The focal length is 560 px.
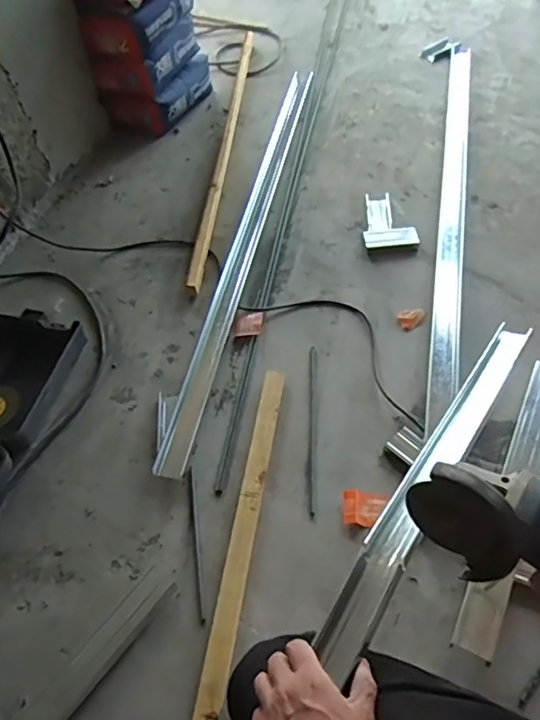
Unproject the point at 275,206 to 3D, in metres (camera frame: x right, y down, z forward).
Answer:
(0.012, -0.336, 1.237)

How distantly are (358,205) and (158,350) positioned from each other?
539 mm

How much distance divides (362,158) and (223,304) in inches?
20.74

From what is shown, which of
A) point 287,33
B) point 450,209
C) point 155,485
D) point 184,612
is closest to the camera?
point 184,612

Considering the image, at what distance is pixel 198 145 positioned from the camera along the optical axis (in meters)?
1.383

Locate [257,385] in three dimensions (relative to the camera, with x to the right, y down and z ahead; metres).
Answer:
(-0.022, 0.044, 0.964)

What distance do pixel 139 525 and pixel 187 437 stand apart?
15.6 cm

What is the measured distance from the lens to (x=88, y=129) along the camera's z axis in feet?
4.340

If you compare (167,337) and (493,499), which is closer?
(493,499)

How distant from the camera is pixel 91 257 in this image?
3.832ft

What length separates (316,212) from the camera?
1.218 metres

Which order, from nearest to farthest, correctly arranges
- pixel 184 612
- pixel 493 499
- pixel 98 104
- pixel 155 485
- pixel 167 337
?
pixel 493 499
pixel 184 612
pixel 155 485
pixel 167 337
pixel 98 104

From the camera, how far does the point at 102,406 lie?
3.168 feet

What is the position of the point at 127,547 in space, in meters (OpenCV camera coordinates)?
(-0.207, 0.271, 0.816)

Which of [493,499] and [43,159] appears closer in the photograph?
[493,499]

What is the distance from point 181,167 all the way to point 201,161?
54 mm

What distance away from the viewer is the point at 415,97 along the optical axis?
4.649ft

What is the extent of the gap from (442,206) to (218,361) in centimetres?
58.0

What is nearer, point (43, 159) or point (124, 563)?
point (124, 563)

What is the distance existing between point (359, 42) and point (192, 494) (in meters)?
1.392

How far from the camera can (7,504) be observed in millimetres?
861

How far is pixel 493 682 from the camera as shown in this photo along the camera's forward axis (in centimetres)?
67.1

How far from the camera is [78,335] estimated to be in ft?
3.400
